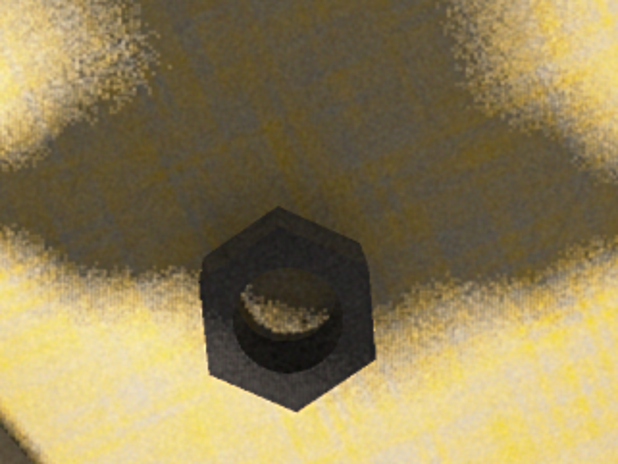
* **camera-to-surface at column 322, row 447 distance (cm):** 21.8
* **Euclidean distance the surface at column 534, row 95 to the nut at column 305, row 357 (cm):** 6.9
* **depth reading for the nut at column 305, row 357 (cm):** 20.1
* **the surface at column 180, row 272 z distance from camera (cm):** 20.7
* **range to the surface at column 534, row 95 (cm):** 20.1
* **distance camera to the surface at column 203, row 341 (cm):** 21.1
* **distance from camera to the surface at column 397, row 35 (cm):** 19.7
